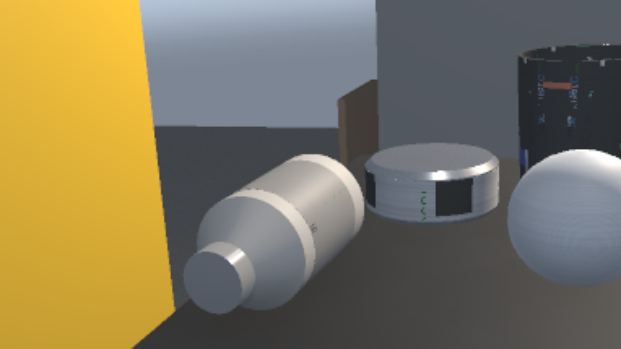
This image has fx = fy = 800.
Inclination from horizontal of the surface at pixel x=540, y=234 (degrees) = 89
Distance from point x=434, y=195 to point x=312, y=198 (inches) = 4.7
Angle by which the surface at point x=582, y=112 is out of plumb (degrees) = 3
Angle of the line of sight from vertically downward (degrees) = 75
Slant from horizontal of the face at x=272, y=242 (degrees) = 64
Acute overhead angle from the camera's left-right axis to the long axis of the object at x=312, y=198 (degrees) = 68
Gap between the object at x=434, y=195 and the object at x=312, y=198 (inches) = 2.2
